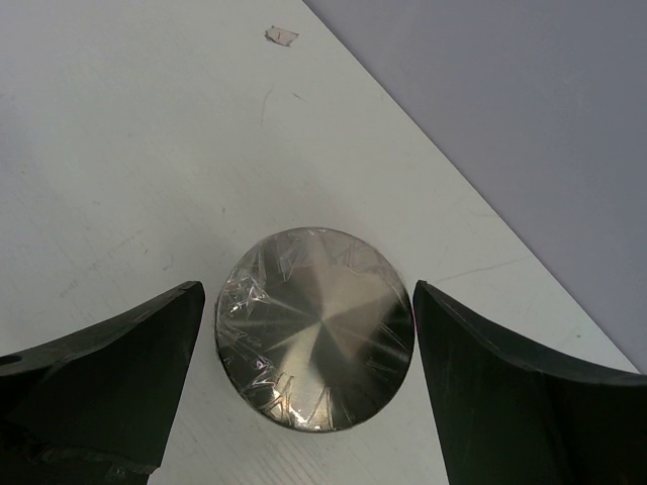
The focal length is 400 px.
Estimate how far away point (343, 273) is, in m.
0.136
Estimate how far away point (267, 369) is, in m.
0.121
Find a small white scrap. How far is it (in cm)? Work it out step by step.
Position in the image: (280, 36)
Opposite edges: (265, 31), (293, 41)
Apparent size = sqrt((293 - 265)^2 + (41 - 31)^2) = 30 px
Physical size: about 2.8 cm
Distance = focal length * physical size / apparent size = 400 * 2.8 / 30 = 37.3 cm
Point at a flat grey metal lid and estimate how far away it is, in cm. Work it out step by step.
Position in the image: (315, 327)
Opposite edges: (314, 227), (314, 431)
Apparent size = 431 - 227 = 204 px
Physical size: about 6.7 cm
Distance = focal length * physical size / apparent size = 400 * 6.7 / 204 = 13.1 cm
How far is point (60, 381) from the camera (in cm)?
7.2
